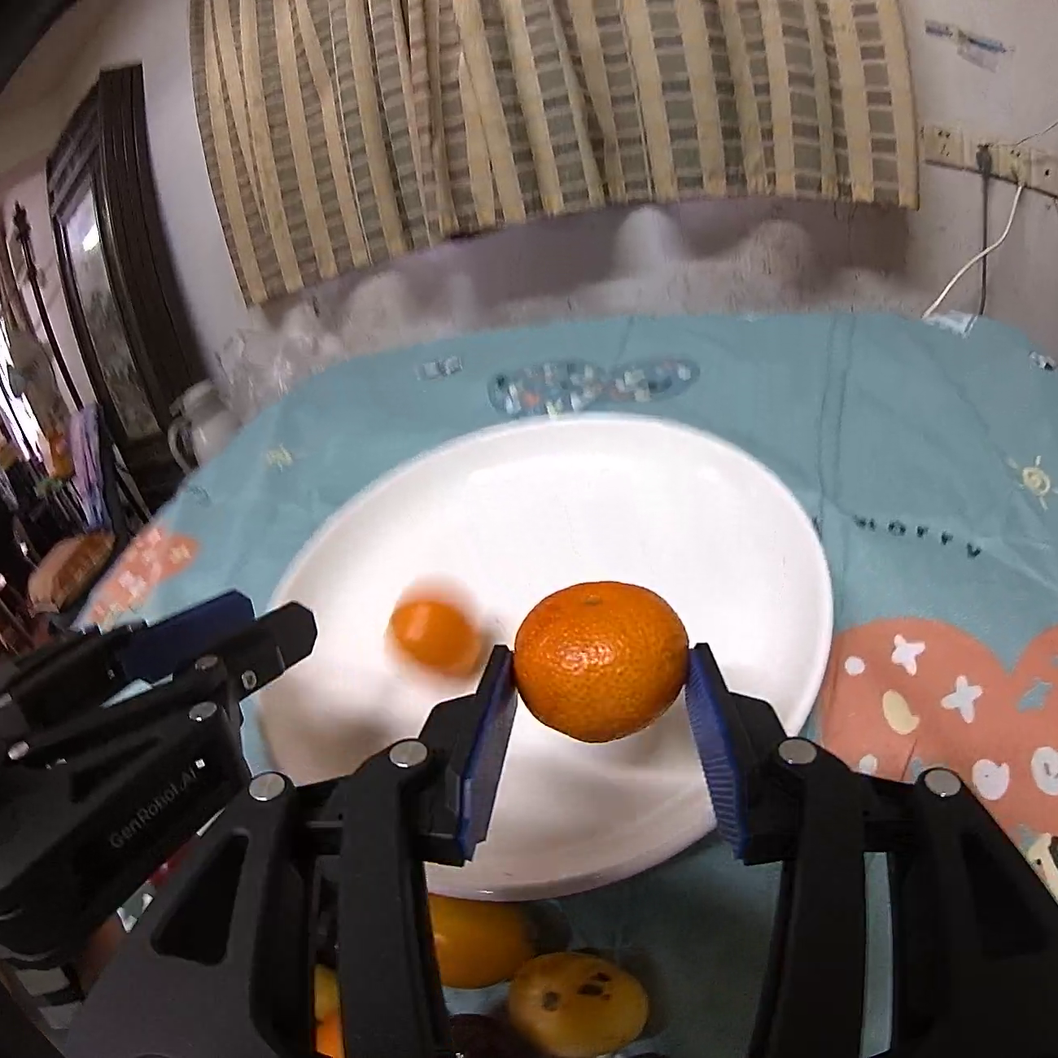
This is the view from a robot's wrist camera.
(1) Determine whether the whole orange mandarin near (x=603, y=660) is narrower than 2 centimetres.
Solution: No.
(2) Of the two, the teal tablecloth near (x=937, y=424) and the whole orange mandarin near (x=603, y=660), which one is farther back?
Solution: The teal tablecloth is further.
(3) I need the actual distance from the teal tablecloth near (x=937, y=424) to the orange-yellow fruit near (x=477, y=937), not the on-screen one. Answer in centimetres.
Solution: ~35.9 centimetres
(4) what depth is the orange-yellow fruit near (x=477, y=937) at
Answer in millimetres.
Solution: Roughly 102 millimetres.
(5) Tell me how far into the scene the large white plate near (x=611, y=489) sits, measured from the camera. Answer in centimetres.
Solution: The camera is 27.0 centimetres from the large white plate near (x=611, y=489).
